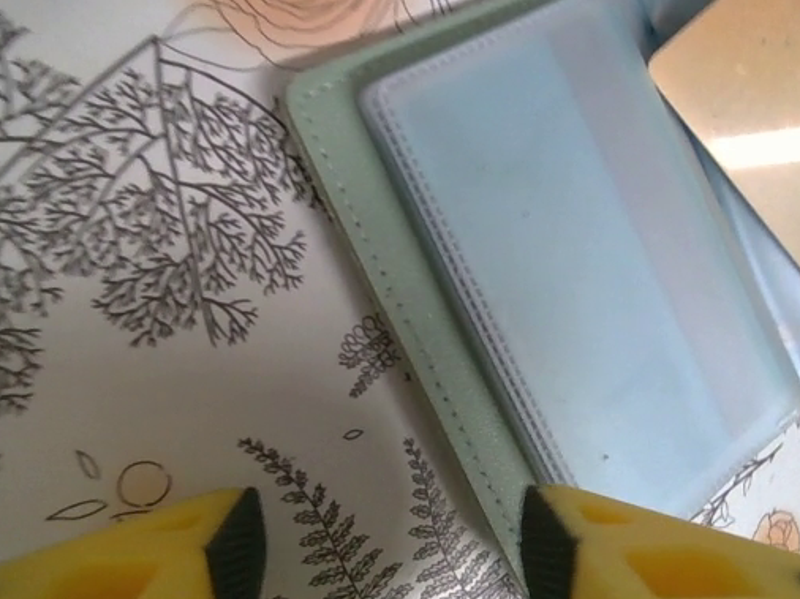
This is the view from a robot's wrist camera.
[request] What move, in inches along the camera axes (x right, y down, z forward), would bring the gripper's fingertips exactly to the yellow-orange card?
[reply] (2.9, -3.0, 0.9)
